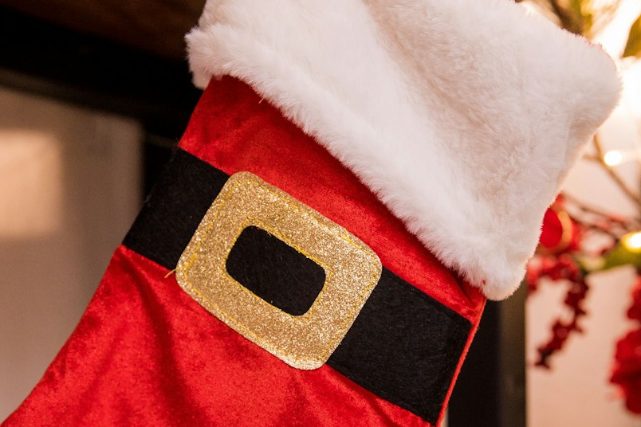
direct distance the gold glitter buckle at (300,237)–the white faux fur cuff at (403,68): 9.1 centimetres
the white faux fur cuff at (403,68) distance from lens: 50.0 centimetres
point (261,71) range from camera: 48.2 centimetres
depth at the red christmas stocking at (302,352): 48.8 centimetres
